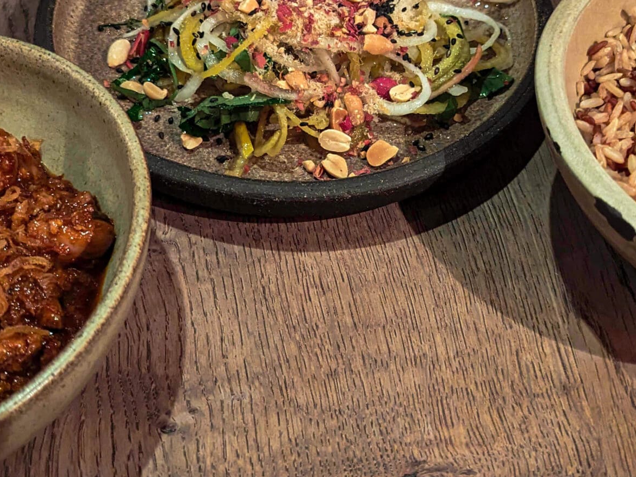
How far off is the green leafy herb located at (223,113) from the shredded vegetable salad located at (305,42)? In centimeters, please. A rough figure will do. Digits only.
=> 5
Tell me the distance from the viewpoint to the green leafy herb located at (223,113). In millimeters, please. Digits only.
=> 397
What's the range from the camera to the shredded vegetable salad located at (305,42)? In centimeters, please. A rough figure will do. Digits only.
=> 42
